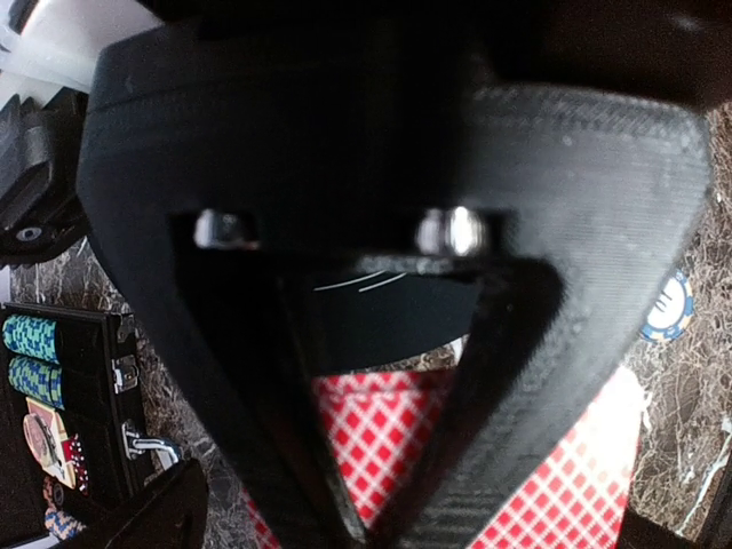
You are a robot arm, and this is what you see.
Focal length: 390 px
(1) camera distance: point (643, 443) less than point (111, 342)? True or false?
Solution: True.
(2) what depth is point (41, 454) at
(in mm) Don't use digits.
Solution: Two hundred ninety-three millimetres.
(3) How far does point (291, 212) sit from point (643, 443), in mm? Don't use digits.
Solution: Two hundred fifty-seven millimetres.
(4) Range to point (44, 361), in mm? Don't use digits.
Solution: Two hundred eighty-nine millimetres.
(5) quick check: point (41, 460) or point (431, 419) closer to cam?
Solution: Point (431, 419).
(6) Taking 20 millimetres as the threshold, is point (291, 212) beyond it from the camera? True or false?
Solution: True.
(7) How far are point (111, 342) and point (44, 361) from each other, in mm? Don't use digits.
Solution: One hundred thirty millimetres.
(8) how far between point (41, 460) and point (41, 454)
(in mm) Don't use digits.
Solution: Ten millimetres.
